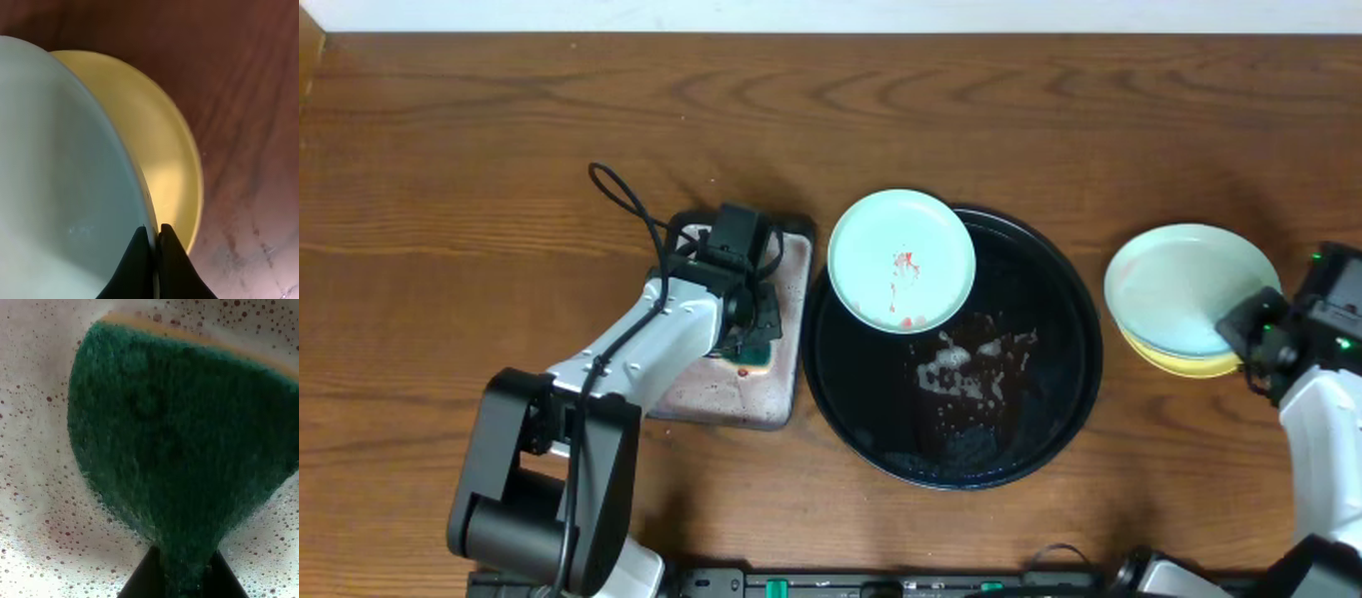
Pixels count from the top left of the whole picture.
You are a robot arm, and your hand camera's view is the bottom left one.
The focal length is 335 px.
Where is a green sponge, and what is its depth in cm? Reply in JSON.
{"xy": [190, 456], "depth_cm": 8.3}
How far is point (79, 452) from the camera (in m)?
0.091
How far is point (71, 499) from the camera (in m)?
0.097
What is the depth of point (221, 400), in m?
0.081
